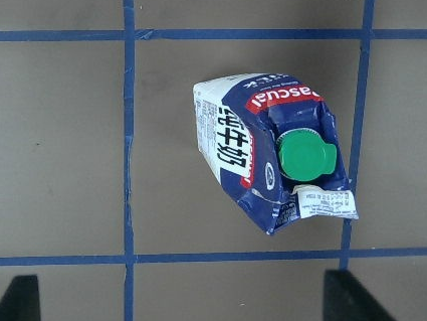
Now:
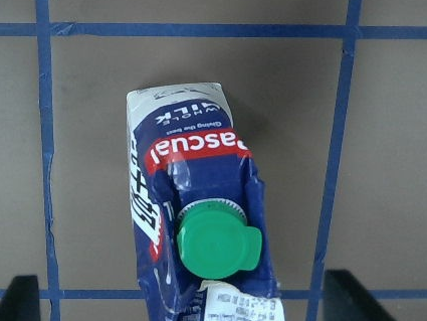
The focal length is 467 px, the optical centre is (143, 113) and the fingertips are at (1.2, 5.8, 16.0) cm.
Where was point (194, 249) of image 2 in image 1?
[291, 160]
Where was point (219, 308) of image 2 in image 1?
[309, 202]
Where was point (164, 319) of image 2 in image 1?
[272, 210]
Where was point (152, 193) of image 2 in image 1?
[260, 125]
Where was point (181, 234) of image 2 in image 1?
[281, 151]
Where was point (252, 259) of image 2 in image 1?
[331, 165]
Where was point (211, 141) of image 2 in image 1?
[294, 92]
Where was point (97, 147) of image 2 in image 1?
[169, 129]
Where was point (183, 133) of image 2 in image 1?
[272, 88]
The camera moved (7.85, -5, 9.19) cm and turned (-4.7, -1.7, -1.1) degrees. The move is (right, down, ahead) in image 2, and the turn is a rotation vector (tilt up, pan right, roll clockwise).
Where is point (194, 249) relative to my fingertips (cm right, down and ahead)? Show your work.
In image 1: (291, 160)
Lens distortion: small
Without the rotation = (291, 160) rotated by (4.7, 1.7, 1.1) degrees = (305, 125)
Parallax in y = 125 − 249 = -124 px
Pixels from centre = 125 − 113 = 12 px
Depth = (focal length × move down − pixels from centre × move ahead) / parallax = (467 × (-5) − 12 × 9.19) / (-124) = (-2335 − 110.28) / (-124) = -2445.28 / (-124) = 19.7 cm
Right of the camera = (x − centre x) × depth / focal length = (194 − 143) × 19.7 / 467 = 2.2 cm
Down from the camera = (y − centre y) × depth / focal length = (249 − 113) × 19.7 / 467 = 5.7 cm
Offset = (right, down, depth) − fingertips = (2.2, 5.7, 19.7) − (1.2, 5.8, 16.0) = (1.0, -0.1, 3.7) cm
Between the fingers? no
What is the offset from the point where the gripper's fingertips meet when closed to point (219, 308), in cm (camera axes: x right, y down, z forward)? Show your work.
In image 1: (309, 202)
Lens distortion: small
Without the rotation = (309, 202) rotated by (4.7, 1.7, 1.1) degrees = (321, 167)
Parallax in y = 167 − 308 = -141 px
Pixels from centre = 167 − 113 = 54 px
Depth = (focal length × move down − pixels from centre × move ahead) / parallax = (467 × (-5) − 54 × 9.19) / (-141) = (-2335 − 496.26) / (-141) = -2831.26 / (-141) = 20.1 cm
Right of the camera = (x − centre x) × depth / focal length = (219 − 143) × 20.1 / 467 = 3.3 cm
Down from the camera = (y − centre y) × depth / focal length = (308 − 113) × 20.1 / 467 = 8.4 cm
Offset = (right, down, depth) − fingertips = (3.3, 8.4, 20.1) − (1.2, 5.8, 16.0) = (2.1, 2.6, 4.1) cm
Between the fingers? no
